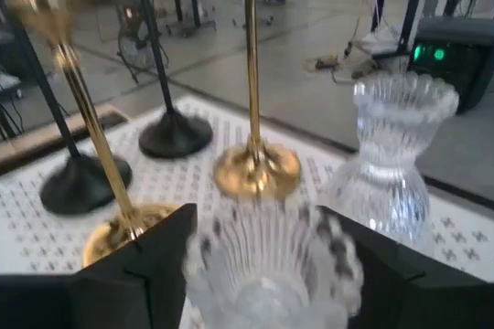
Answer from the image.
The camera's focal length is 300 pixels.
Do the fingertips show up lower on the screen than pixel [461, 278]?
No.
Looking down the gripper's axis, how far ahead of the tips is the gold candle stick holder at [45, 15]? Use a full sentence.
Counting only the direction the gripper points, the gold candle stick holder at [45, 15] is ahead of the jaw tips by 0.7 in.
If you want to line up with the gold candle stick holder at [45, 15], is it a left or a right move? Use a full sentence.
Relative to my fingers, the gold candle stick holder at [45, 15] is on my left.
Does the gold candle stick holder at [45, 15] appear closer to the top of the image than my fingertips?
Yes.
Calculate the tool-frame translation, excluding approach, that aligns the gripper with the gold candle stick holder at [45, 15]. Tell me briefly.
You'd move 2.8 in to the left and 2.7 in up.
